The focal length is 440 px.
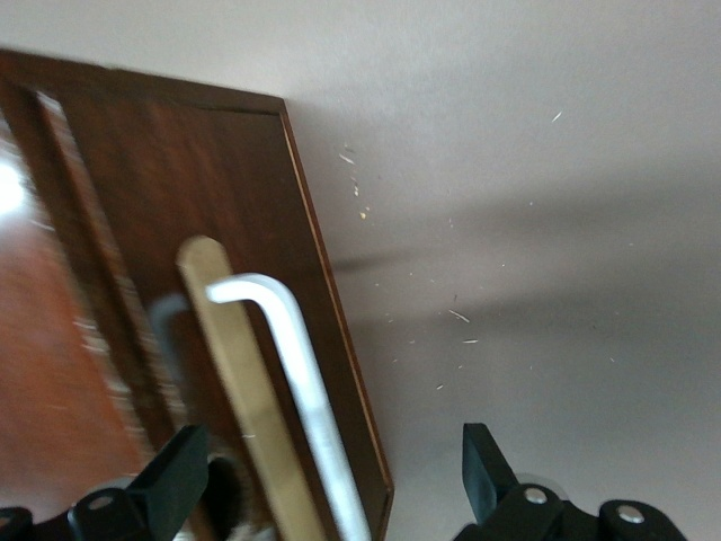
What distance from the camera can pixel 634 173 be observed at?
0.273 meters

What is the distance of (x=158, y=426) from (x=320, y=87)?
24.0cm

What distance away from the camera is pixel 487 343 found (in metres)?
0.332

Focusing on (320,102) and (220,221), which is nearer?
(220,221)

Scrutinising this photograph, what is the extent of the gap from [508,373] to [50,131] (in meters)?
0.315

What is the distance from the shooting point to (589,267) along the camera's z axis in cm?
29.7

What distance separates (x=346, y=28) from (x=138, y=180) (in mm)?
195

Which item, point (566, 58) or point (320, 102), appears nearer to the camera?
point (566, 58)

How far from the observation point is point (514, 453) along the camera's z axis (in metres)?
0.355

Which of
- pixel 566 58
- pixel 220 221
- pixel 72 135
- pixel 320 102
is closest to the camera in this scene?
pixel 72 135

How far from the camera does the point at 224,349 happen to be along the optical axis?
0.184m

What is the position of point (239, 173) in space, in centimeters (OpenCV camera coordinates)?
(-6.7, -5.5, 23.6)

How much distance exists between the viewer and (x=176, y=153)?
184 millimetres

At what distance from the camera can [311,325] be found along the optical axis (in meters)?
0.294

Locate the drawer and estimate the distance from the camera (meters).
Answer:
[148,258], 0.157 meters

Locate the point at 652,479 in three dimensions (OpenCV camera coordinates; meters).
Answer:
(0.222, 0.157, 0.333)

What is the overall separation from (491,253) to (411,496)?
0.778 ft

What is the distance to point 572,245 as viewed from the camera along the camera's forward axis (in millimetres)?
295
